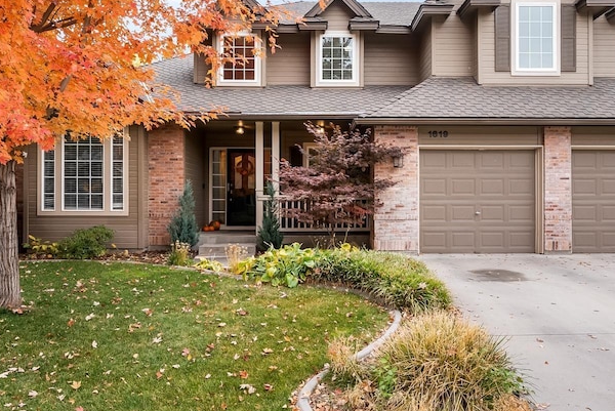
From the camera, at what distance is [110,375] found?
14.7 feet

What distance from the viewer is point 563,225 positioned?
10560mm

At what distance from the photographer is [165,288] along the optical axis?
740 centimetres

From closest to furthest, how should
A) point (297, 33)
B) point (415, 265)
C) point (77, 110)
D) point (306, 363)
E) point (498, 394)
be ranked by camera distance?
1. point (498, 394)
2. point (306, 363)
3. point (77, 110)
4. point (415, 265)
5. point (297, 33)

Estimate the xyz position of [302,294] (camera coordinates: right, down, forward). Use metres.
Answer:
(-0.05, 1.29, 6.81)

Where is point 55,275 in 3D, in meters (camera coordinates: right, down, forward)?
(-4.35, 1.20, 8.30)

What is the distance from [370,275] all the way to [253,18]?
172 inches

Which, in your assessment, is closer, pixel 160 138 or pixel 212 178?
pixel 160 138

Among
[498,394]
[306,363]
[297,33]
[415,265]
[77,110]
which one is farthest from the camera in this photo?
[297,33]

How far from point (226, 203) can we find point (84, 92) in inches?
341

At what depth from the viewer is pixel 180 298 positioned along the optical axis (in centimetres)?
683

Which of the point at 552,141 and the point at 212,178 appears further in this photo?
the point at 212,178

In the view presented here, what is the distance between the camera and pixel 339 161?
10243mm

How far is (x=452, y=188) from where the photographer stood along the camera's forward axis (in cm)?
1075

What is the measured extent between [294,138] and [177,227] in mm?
4506

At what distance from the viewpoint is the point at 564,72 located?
1173 centimetres

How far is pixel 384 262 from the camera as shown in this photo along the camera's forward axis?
726cm

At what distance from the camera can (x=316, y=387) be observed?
13.3ft

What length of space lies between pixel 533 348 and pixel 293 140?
31.8ft

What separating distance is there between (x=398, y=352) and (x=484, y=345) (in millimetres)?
723

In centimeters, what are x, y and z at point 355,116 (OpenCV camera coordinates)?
(117, -216, 1109)

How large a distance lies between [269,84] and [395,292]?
28.9 feet

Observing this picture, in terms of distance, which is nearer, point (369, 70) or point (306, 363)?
point (306, 363)
